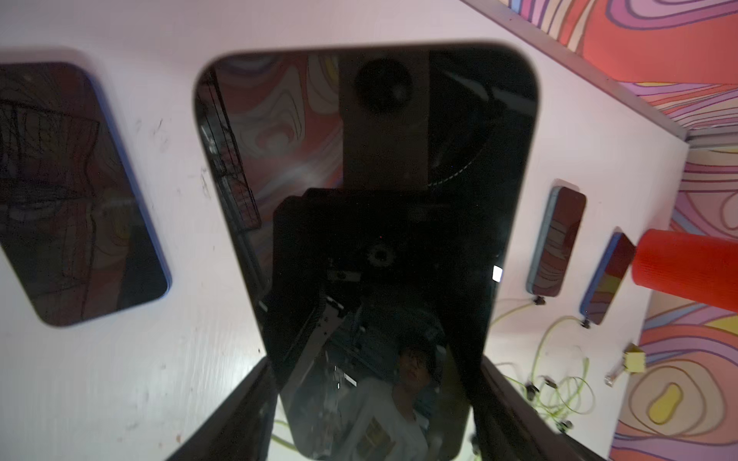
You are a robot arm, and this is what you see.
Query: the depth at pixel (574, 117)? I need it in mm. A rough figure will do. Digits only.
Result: 356
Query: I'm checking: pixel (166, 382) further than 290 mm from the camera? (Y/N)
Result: N
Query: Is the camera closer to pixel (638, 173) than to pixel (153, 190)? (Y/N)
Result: N
